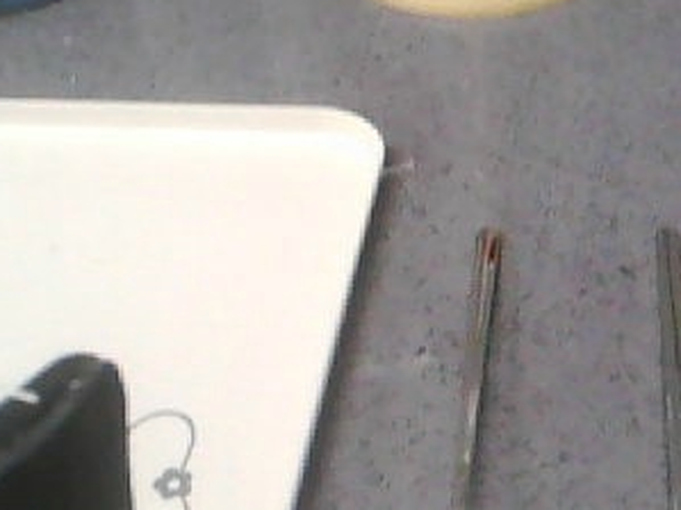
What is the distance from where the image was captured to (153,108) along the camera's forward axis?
1.635ft

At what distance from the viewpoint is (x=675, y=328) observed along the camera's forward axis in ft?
1.249

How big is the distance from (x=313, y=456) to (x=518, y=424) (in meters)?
0.065

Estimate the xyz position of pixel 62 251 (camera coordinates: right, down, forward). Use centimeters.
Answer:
(-10.5, -0.2, 44.5)

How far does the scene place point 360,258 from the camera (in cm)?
42.8

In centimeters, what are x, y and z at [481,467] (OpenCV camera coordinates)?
(4.3, 6.5, 35.1)

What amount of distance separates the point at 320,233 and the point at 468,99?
109 mm

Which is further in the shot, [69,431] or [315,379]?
[315,379]

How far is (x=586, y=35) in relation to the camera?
0.533 metres

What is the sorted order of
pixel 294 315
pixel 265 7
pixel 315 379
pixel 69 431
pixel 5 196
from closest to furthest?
1. pixel 69 431
2. pixel 315 379
3. pixel 294 315
4. pixel 5 196
5. pixel 265 7

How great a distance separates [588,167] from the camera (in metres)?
0.455

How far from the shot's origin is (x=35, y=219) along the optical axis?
46.1 cm

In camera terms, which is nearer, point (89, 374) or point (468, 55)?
point (89, 374)

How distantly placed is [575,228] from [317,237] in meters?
0.099

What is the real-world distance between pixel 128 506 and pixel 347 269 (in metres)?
0.286

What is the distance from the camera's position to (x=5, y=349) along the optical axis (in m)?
0.409

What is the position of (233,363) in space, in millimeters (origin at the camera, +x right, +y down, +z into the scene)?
(-36, 36, 393)

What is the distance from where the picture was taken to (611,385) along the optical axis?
36.8 centimetres

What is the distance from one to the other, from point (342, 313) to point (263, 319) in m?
0.033

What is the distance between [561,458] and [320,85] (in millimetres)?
236

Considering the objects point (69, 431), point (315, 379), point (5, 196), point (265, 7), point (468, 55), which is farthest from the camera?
point (265, 7)

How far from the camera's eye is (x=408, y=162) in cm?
47.0

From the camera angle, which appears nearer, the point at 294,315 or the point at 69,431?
the point at 69,431
